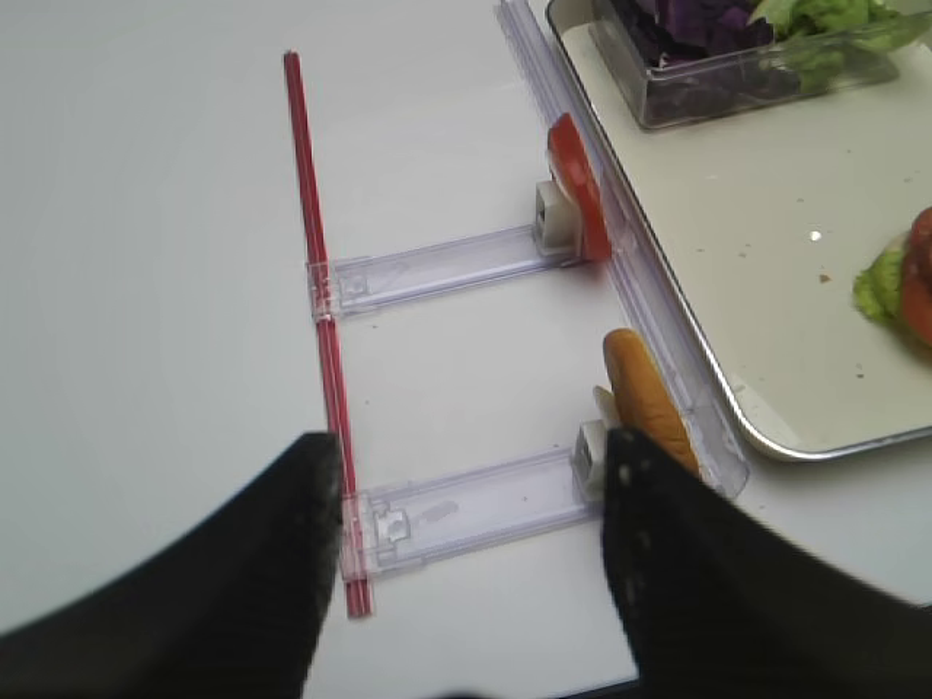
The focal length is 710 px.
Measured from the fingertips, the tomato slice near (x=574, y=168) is 27.0 cm away.
